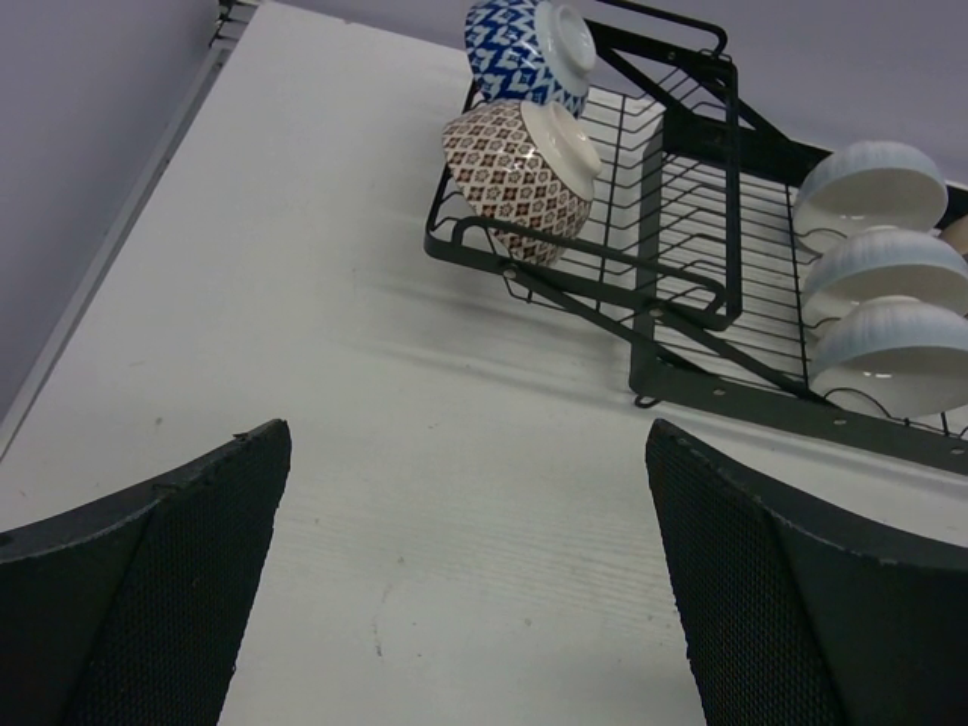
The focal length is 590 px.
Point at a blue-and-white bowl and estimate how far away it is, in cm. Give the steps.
Location: (522, 43)
Edges: (464, 41), (593, 63)
Apparent size = √((593 − 464)² + (63 − 41)²) = 131 px
Physical size ≈ 9.4 cm
Distance from the camera = focal length × physical size ÷ apparent size = 590 × 9.4 ÷ 131 = 42.3 cm
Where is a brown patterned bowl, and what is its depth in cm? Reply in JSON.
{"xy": [522, 168], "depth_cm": 34.5}
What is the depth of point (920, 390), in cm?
44.3
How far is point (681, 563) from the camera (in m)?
0.122
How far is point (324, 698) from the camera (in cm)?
35.0
